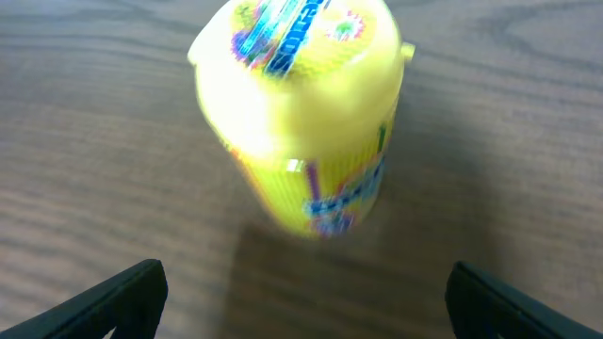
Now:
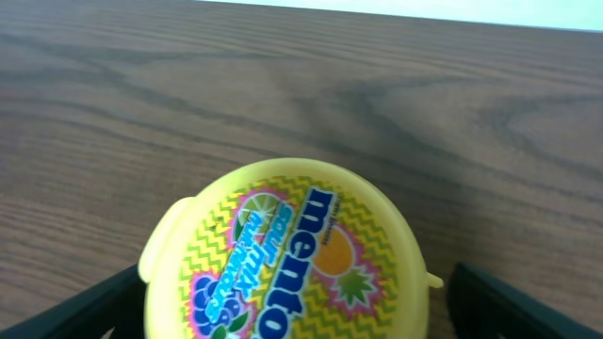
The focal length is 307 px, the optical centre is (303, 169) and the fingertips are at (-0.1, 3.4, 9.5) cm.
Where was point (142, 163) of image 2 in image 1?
[174, 78]
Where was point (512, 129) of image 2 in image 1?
[509, 33]
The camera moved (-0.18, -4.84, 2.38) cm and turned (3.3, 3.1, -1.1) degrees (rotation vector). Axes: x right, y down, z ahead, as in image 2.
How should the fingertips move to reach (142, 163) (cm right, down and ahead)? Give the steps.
Match in image 1: (174, 78)
Lens distortion: small
Corrected for the turn = (174, 78) rotated by (-3.3, -3.1, 1.1) degrees = (158, 92)
Parallax in y = 92 - 163 = -71 px
Pixels from centre = 92 - 169 = -77 px
Depth = (focal length × move down - pixels from centre × move ahead) / parallax = (307 × (-4.84) - (-77) × 2.38) / (-71) = (-1485.88 - (-183.26)) / (-71) = -1302.62 / (-71) = 18.3 cm
Right of the camera = (x - centre x) × depth / focal length = (142 - 303) × 18.3 / 307 = -9.6 cm
Down from the camera = (y - centre y) × depth / focal length = (163 - 169) × 18.3 / 307 = -0.4 cm
From the fingertips = (right, down, depth) - fingertips = (-9.6, -0.4, 18.3) - (-0.1, 3.4, 9.5) = (-9.5, -3.8, 8.8) cm
Would the fingertips close on that exact spot? no
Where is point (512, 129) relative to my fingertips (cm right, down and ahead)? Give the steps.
Match in image 1: (509, 33)
Lens distortion: small
Corrected for the turn = (509, 33) rotated by (-3.3, -3.1, 1.1) degrees = (484, 61)
Parallax in y = 61 - 129 = -68 px
Pixels from centre = 61 - 169 = -108 px
Depth = (focal length × move down - pixels from centre × move ahead) / parallax = (307 × (-4.84) - (-108) × 2.38) / (-68) = (-1485.88 - (-257.04)) / (-68) = -1228.84 / (-68) = 18.1 cm
Right of the camera = (x - centre x) × depth / focal length = (512 - 303) × 18.1 / 307 = 12.3 cm
Down from the camera = (y - centre y) × depth / focal length = (129 - 169) × 18.1 / 307 = -2.4 cm
From the fingertips = (right, down, depth) - fingertips = (12.3, -2.4, 18.1) - (-0.1, 3.4, 9.5) = (12.4, -5.8, 8.6) cm
Would the fingertips close on that exact spot? no
